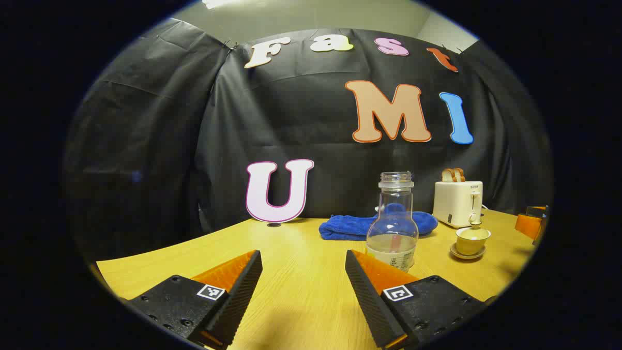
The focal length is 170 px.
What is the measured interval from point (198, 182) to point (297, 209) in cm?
59.2

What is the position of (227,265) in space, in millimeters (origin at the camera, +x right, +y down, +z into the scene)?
(-59, 72, 89)

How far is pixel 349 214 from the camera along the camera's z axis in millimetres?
658

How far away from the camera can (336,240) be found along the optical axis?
0.409 metres

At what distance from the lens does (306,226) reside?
0.557 metres

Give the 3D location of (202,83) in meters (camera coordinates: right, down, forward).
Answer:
(-0.643, -0.636, 0.689)

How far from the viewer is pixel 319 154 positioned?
67.1 centimetres

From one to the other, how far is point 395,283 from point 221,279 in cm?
10.7

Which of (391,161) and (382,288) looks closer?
(382,288)

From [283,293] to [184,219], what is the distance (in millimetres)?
839

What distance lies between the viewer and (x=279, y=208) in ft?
2.079

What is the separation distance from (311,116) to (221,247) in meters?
0.639

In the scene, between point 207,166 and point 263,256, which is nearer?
point 263,256

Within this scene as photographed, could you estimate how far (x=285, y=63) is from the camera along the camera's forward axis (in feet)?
2.251

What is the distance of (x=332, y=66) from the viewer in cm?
64.0

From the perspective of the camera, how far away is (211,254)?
0.923ft

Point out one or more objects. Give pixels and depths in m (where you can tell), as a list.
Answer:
- wooden table [296,250]: 0.347 m
- clear uncapped water bottle [393,224]
- yellow-green teacup [472,241]

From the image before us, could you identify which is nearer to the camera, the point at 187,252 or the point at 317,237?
the point at 187,252
